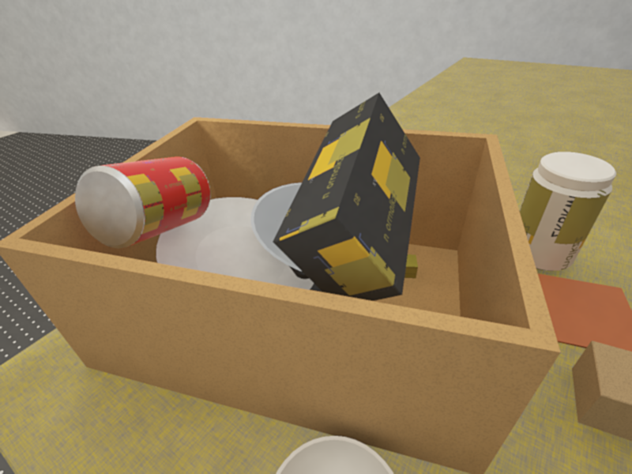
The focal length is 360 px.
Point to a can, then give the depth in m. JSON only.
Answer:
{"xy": [141, 199], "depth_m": 0.301}

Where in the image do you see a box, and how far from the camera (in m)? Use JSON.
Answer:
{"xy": [355, 206], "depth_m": 0.234}

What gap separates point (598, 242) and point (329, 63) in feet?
7.974

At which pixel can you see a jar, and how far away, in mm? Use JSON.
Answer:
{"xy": [564, 206], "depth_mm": 410}

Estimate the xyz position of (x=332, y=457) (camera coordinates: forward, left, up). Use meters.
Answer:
(0.292, -0.013, -0.182)

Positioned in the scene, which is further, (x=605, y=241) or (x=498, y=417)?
(x=605, y=241)

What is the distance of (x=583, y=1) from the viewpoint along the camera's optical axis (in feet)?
6.689

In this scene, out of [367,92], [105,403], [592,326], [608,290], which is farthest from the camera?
[367,92]

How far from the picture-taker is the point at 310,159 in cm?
48.5

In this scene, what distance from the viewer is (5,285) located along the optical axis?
6.037 ft

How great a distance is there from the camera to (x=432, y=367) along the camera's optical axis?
0.728ft

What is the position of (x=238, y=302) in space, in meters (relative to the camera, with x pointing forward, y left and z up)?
(0.237, 0.051, -0.043)

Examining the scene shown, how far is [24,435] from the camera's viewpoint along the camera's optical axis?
33.1 cm

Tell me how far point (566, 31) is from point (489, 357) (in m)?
2.725

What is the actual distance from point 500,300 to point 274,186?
353 millimetres

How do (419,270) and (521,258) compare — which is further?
(419,270)

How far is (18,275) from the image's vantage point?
0.301 meters

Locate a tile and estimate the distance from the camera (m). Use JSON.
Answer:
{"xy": [588, 312], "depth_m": 0.411}

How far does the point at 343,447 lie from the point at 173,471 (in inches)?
5.77

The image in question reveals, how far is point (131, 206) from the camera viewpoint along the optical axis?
0.984 ft

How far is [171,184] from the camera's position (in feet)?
1.113
